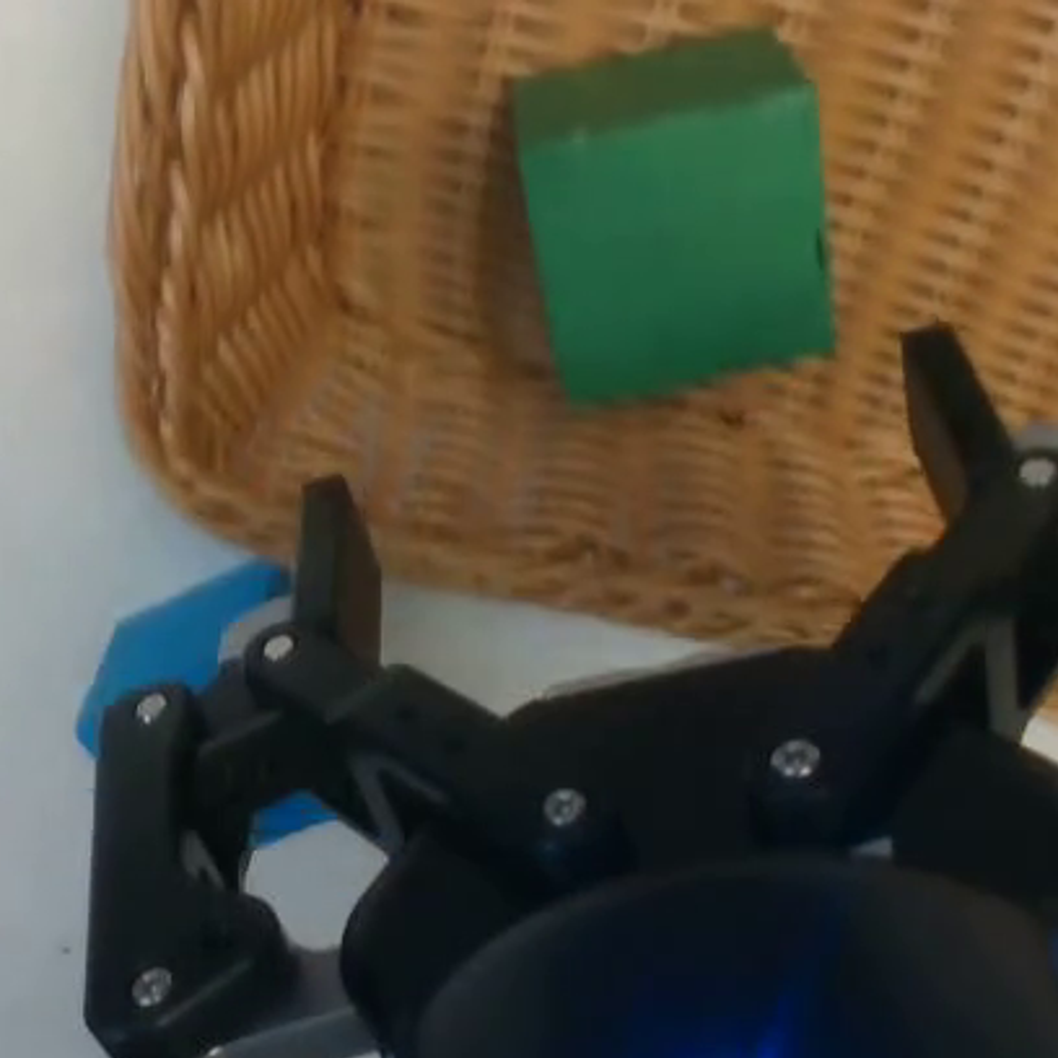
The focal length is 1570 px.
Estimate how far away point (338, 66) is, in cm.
31.2
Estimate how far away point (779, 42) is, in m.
0.289
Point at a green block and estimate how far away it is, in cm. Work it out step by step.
Pixel: (672, 162)
Edge pixels: (536, 243), (824, 189)
Size in the image = sqrt((824 - 536)^2 + (243 - 189)^2) = 293 px
Actual size ≈ 5.0 cm
Distance = focal length * actual size / size in the image = 1570 * 5.0 / 293 = 26.8 cm
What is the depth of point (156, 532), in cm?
38.6
